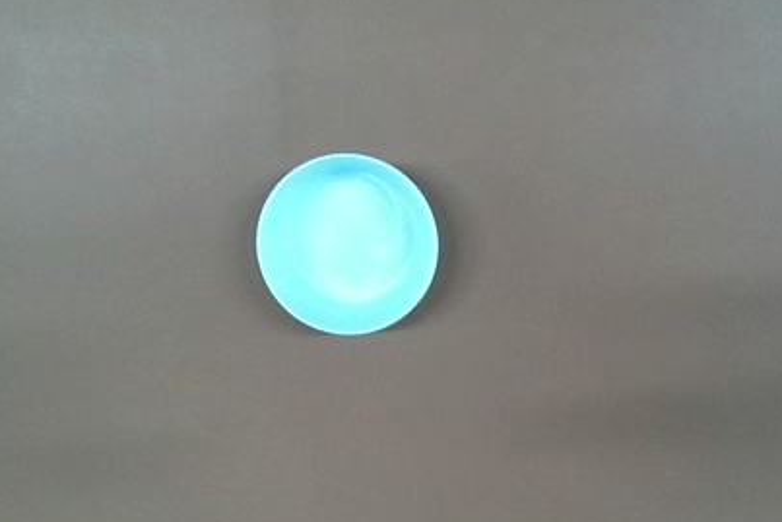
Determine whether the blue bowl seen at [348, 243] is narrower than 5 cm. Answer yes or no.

no

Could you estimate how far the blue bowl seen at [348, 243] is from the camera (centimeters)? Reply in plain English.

Approximately 54 cm.

